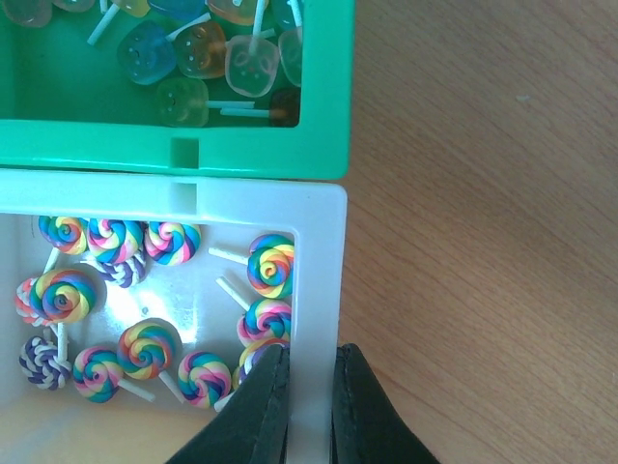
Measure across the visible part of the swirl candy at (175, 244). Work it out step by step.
Physical span ~ 2.3 cm
Edges: (145, 244), (199, 244)
Apparent span = 199 - 145 = 54 px
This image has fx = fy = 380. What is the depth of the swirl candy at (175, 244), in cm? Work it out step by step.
Depth = focal length * physical span / apparent span = 380 * 2.3 / 54 = 16.2 cm
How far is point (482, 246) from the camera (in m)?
0.151
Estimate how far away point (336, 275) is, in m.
0.079
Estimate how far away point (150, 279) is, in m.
0.167
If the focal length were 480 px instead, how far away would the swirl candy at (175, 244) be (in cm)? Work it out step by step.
Depth = focal length * physical span / apparent span = 480 * 2.3 / 54 = 20.4 cm
